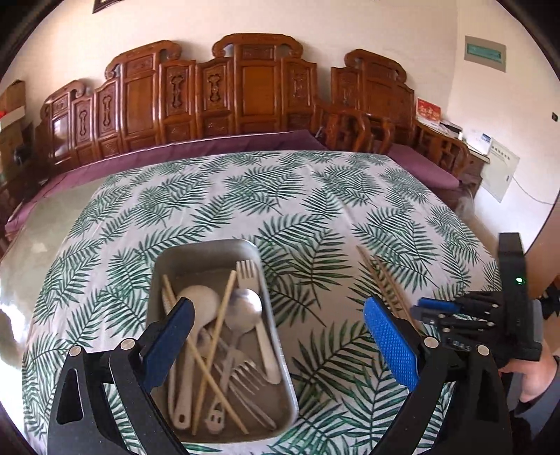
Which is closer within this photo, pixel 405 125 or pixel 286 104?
pixel 286 104

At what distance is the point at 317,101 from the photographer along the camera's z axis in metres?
1.062

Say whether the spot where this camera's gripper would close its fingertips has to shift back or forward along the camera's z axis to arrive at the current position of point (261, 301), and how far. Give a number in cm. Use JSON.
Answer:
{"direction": "forward", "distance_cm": 10.2}

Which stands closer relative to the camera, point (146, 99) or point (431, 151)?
point (146, 99)

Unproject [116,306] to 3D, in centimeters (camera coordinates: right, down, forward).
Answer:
(-22.0, 9.1, 21.8)

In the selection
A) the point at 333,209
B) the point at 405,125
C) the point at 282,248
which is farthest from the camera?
the point at 405,125

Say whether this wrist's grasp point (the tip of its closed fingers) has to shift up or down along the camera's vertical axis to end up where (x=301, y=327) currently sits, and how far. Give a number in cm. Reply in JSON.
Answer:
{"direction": "down", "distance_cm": 6.6}

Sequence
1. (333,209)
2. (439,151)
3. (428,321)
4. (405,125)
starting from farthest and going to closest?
(405,125) → (439,151) → (333,209) → (428,321)

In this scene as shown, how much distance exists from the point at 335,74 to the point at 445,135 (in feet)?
2.703

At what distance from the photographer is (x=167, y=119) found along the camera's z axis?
0.965 meters

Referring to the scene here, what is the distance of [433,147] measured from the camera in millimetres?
1088

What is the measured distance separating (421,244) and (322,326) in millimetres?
260

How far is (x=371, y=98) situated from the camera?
1.112m

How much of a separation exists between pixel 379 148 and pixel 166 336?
37.69 inches

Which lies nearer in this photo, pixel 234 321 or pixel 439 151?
pixel 234 321

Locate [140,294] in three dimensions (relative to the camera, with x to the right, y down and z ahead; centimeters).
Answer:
(-18.7, 7.5, 23.9)

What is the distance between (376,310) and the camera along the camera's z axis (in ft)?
0.330

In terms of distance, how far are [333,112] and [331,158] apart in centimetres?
47.0

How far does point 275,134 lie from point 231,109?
29.3 cm

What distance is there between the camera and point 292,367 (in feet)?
0.634

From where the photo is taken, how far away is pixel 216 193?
1.386ft

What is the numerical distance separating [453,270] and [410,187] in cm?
30.3

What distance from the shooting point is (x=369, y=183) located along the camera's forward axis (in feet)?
1.641

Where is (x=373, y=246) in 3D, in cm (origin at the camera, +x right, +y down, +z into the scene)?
(15.6, 1.4, 33.1)

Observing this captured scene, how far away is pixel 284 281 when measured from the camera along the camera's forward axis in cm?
27.5

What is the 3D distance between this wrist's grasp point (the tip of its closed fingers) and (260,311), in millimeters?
105

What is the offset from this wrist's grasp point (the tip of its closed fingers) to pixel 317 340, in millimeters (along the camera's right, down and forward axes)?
(42, 78, 87)
